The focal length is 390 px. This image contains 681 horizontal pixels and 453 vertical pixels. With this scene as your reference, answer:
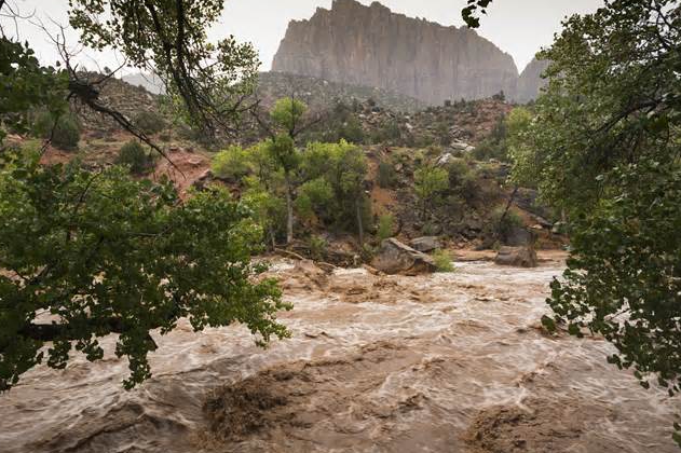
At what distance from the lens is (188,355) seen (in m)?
8.59

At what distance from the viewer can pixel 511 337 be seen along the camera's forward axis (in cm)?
1000

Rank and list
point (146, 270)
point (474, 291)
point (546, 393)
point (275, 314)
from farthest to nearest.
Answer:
point (474, 291)
point (275, 314)
point (546, 393)
point (146, 270)

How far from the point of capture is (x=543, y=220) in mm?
33987

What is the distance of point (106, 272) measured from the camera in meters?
4.26

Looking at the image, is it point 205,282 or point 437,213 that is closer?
point 205,282

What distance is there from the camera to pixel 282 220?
28.2m

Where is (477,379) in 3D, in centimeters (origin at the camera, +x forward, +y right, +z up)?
(768, 263, -294)

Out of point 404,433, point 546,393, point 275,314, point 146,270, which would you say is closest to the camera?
point 146,270

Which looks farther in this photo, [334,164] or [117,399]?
[334,164]

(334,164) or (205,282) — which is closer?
(205,282)

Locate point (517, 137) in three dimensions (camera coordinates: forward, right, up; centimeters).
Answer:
(1372, 604, 305)

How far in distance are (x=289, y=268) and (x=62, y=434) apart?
1373cm

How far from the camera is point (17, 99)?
2.71m

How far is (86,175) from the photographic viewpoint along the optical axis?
382cm

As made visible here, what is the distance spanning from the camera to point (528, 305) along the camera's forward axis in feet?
42.5

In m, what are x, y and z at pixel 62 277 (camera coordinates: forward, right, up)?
(4.09, -2.97, -0.55)

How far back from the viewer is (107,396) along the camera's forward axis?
658cm

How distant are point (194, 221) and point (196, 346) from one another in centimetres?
575

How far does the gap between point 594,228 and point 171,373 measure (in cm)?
734

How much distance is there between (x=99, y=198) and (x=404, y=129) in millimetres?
53370

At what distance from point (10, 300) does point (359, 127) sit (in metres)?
47.7

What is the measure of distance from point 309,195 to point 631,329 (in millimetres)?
26410
